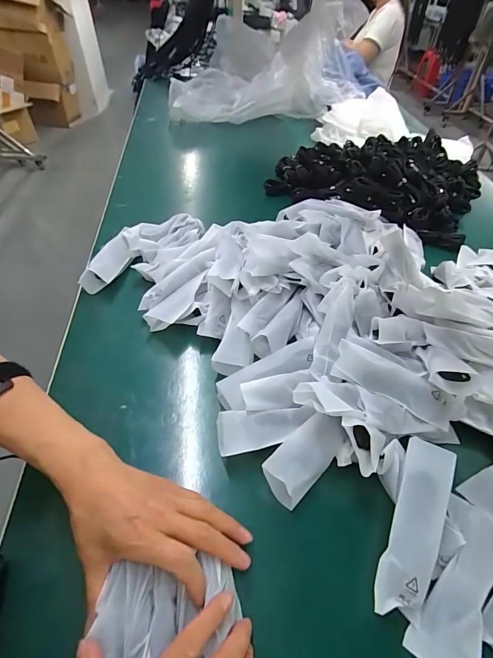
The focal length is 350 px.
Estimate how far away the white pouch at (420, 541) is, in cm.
33.0
